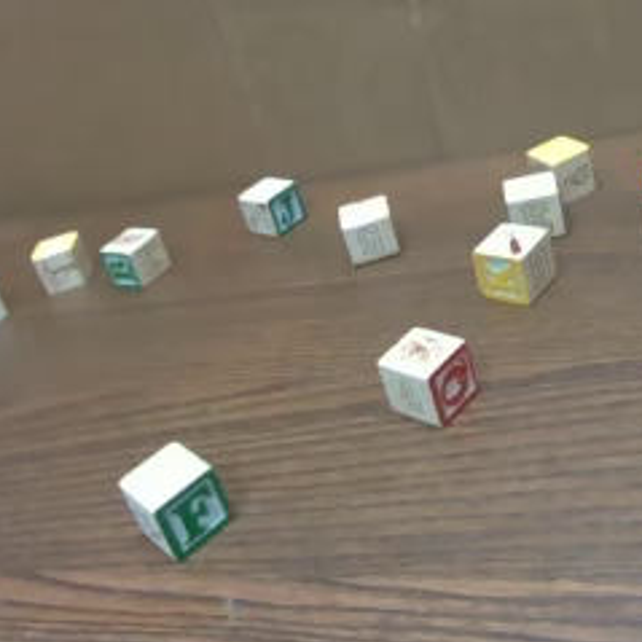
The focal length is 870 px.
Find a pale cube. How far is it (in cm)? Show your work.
Position in the image: (175, 498)
Opposite edges: (143, 465), (213, 536)
Size in the image = sqrt((213 - 143)^2 + (536 - 465)^2) = 100 px
Physical size ≈ 4.1 cm
Distance from the camera = focal length * physical size / size in the image = 870 * 4.1 / 100 = 35.7 cm
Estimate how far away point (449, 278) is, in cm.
50.0
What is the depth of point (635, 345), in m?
0.403
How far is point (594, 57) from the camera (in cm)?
58.7
